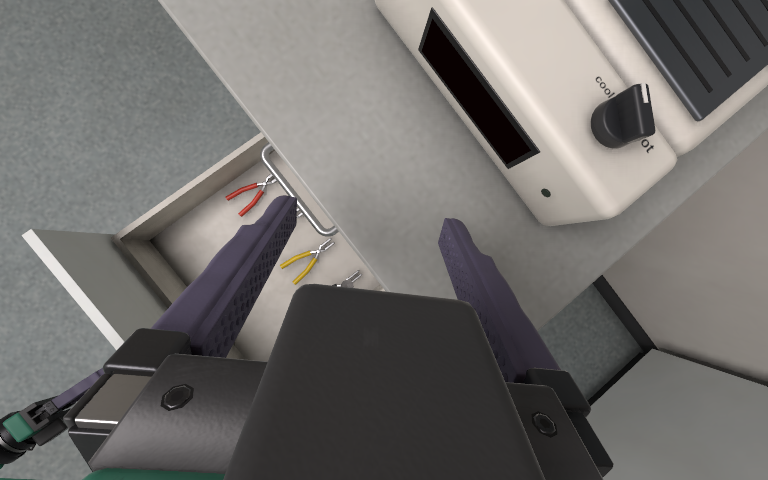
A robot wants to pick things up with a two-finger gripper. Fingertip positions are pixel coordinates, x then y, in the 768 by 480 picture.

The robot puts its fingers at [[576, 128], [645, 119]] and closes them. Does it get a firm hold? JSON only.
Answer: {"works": true}

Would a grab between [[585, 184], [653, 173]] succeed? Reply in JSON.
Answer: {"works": false, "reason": "misses"}

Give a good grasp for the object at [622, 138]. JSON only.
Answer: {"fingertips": [[560, 125], [661, 119]]}

